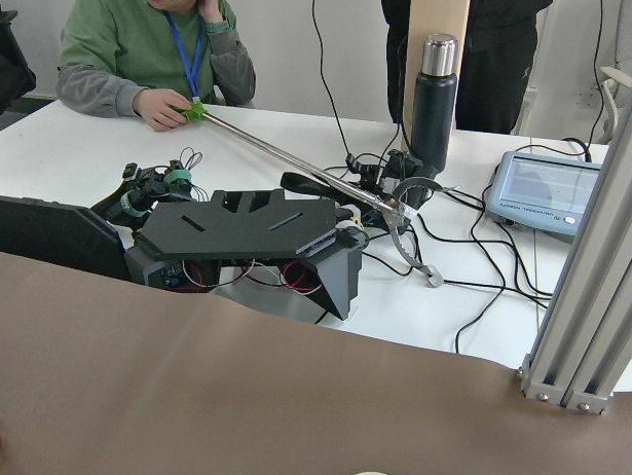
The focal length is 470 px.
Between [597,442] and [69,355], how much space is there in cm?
48.7

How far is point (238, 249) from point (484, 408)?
0.998 feet

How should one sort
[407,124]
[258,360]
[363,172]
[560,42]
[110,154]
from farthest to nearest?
[560,42], [110,154], [407,124], [363,172], [258,360]

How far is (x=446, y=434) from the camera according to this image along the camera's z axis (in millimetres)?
396

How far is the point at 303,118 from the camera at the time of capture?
111.3cm

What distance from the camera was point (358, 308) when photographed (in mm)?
649

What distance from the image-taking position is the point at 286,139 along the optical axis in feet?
3.407

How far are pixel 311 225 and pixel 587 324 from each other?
0.323 m

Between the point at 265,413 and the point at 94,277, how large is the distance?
0.284 m

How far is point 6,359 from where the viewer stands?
478 mm

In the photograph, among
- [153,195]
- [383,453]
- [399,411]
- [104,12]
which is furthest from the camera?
[104,12]

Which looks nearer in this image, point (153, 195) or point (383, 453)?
point (383, 453)

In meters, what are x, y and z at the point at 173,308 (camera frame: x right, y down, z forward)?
(-0.155, 0.078, 0.518)

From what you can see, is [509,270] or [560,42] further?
[560,42]

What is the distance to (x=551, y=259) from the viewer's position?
0.705m

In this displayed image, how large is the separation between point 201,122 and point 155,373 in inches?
30.51

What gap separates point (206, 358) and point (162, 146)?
68.5 centimetres

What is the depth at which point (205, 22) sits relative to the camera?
1262 mm

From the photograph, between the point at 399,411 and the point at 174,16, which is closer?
the point at 399,411

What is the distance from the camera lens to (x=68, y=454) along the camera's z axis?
1.309 ft

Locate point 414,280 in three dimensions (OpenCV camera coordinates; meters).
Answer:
(0.143, 0.062, 0.686)

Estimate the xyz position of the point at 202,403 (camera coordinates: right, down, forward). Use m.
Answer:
(-0.102, 0.149, 0.430)

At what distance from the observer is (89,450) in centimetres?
40.0
